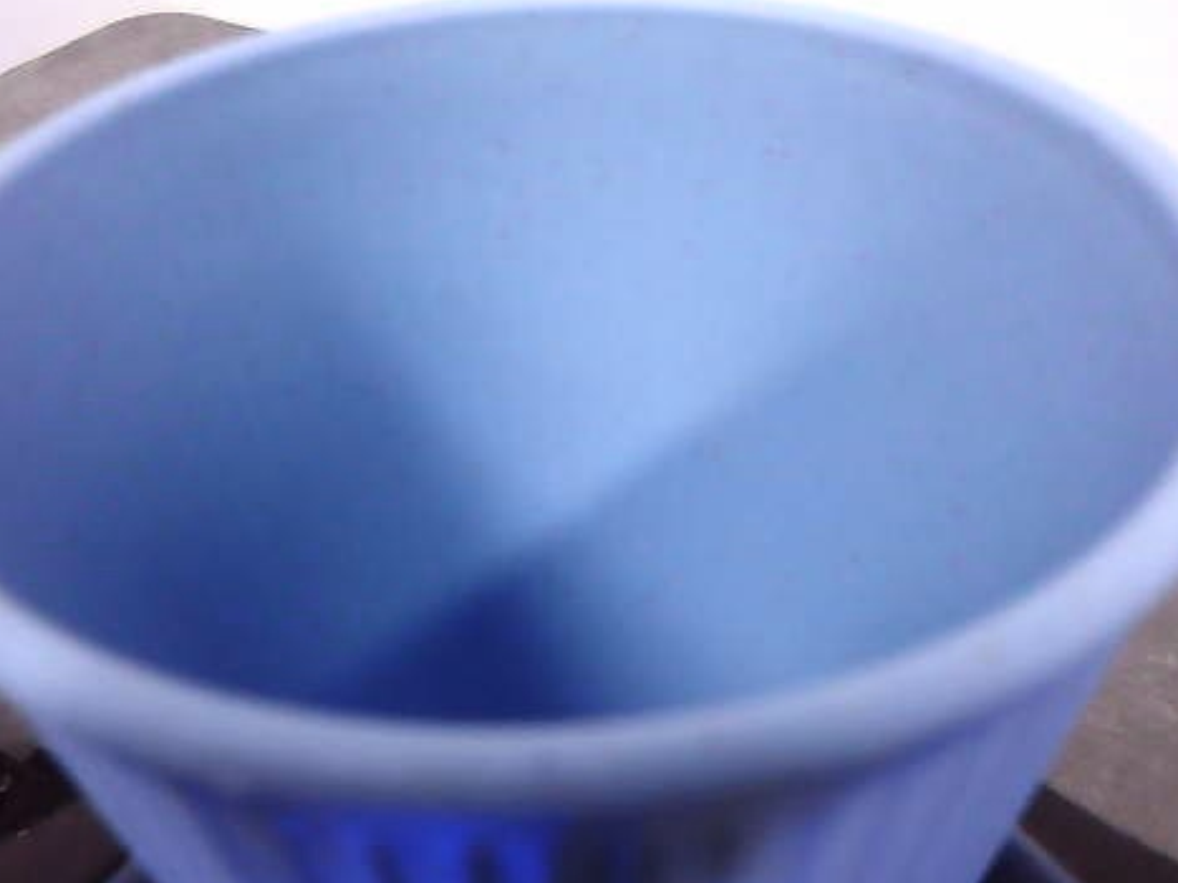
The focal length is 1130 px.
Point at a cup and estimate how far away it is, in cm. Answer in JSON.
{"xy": [558, 483], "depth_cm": 12.3}
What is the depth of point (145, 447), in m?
0.09
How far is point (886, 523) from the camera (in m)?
0.10
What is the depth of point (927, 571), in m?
0.10
